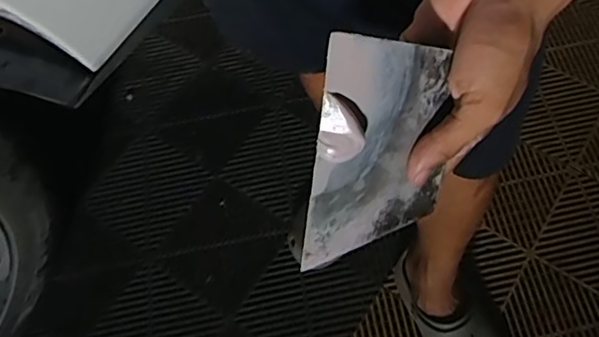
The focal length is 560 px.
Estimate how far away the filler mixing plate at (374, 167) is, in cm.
32.8
